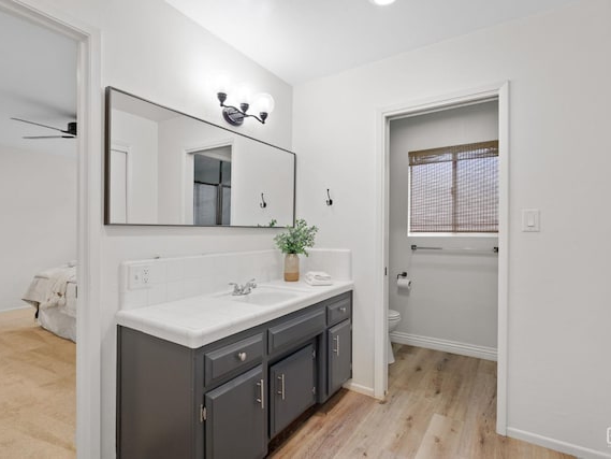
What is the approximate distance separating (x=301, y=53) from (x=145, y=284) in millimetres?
1817

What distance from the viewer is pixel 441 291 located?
10.6 feet

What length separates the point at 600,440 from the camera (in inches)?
67.1

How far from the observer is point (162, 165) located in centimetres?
183

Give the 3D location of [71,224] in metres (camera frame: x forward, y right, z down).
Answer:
(5.56, -3.95, -0.09)

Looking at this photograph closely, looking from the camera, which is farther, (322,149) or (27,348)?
(27,348)

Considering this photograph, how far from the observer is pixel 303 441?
1.87 meters

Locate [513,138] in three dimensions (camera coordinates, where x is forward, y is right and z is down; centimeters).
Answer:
(192, 122, -53)

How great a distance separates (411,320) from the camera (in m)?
3.40

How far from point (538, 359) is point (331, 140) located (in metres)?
1.96

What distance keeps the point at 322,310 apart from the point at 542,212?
4.55 feet

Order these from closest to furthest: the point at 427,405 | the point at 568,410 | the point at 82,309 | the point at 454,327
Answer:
the point at 82,309, the point at 568,410, the point at 427,405, the point at 454,327

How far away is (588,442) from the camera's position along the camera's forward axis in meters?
1.73

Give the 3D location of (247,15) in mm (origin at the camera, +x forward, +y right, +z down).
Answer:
(1906, -336, -1237)

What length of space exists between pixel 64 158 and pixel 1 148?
78 centimetres

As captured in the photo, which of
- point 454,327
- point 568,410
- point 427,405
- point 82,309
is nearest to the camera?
point 82,309

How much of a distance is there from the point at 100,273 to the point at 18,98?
277cm

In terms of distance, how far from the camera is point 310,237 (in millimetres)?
2531

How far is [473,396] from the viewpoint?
239cm

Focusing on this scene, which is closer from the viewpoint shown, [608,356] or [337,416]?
[608,356]

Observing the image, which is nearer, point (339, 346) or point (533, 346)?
point (533, 346)

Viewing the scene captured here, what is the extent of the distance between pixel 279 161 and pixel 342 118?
59 centimetres

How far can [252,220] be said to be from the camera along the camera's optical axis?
238 centimetres
